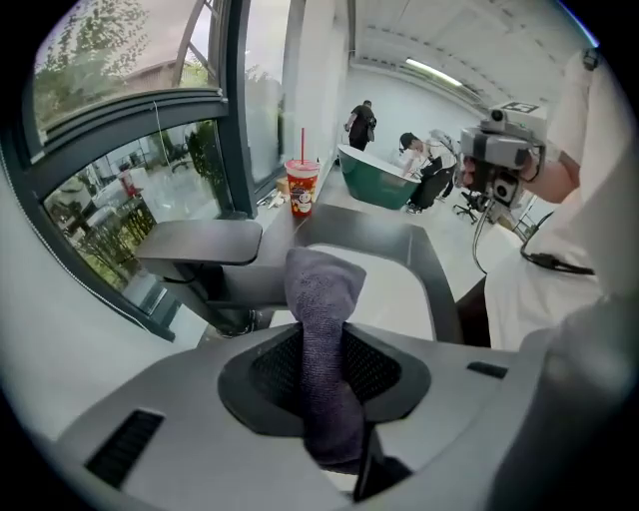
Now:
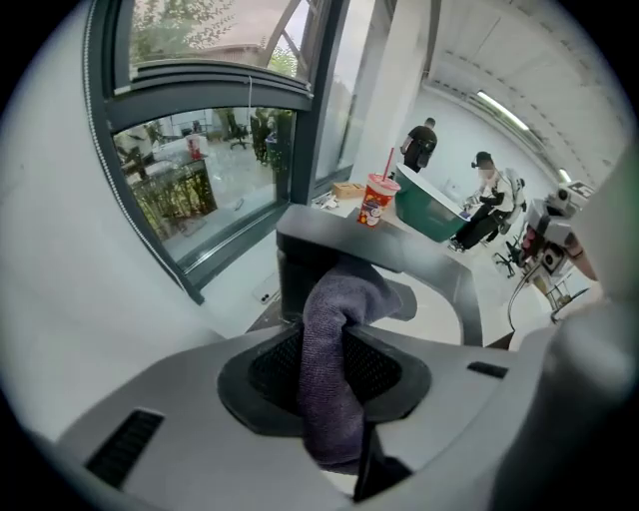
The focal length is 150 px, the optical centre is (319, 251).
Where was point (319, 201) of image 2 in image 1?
[265, 201]
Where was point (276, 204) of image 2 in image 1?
[222, 217]
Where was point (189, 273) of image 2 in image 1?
[153, 313]
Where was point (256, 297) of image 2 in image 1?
hidden
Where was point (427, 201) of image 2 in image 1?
[377, 174]
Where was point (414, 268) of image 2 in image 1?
[360, 243]
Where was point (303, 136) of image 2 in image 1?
[228, 142]
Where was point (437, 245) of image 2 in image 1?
[396, 212]
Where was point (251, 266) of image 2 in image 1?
hidden
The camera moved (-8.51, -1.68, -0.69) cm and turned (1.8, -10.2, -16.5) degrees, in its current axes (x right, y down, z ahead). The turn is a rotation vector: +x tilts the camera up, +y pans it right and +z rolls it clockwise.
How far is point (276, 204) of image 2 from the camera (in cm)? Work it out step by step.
In image 1: (222, 217)
Lens distortion: too large to triangulate
Depth: about 92.4 cm
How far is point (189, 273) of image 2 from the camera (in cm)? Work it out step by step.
In image 1: (153, 313)
Lens distortion: too large to triangulate
Depth: about 50.6 cm
